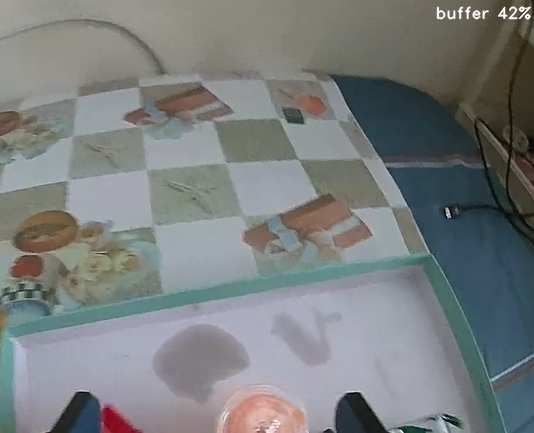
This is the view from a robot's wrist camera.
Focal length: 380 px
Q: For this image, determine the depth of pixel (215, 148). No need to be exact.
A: 326 mm
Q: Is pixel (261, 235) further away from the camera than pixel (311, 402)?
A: yes
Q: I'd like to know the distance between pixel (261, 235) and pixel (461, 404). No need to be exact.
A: 190 mm
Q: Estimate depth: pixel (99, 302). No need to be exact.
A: 216 mm
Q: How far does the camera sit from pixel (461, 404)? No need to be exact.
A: 216 mm
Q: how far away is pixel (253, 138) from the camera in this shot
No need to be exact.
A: 343 mm
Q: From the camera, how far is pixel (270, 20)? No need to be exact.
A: 390 mm
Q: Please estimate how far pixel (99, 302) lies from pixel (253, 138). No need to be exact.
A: 201 mm
